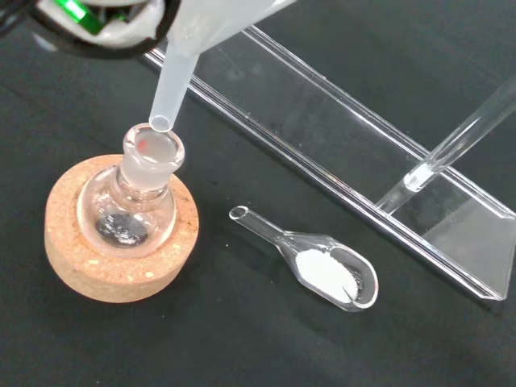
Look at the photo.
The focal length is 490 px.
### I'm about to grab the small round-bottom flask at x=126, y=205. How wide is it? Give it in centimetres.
5 cm

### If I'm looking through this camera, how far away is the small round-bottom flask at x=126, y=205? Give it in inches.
10 in

